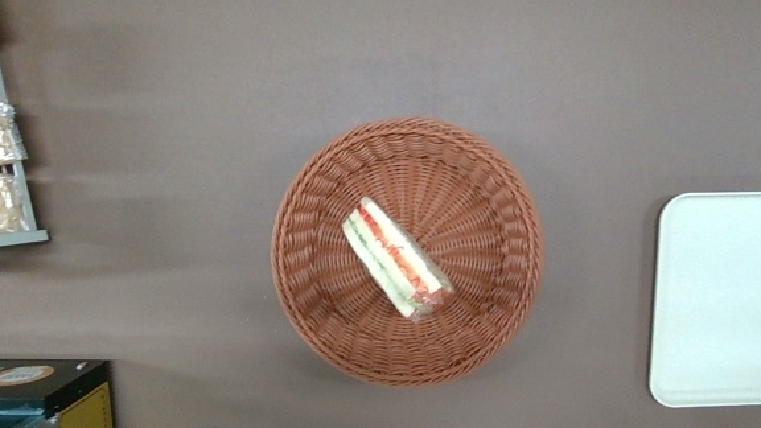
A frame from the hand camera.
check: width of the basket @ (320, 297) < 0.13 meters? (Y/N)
N
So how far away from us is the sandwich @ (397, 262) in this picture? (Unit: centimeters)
50.2 centimeters
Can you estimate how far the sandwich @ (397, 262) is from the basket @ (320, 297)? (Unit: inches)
5.4 inches
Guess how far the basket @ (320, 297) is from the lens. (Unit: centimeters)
59.6 centimeters
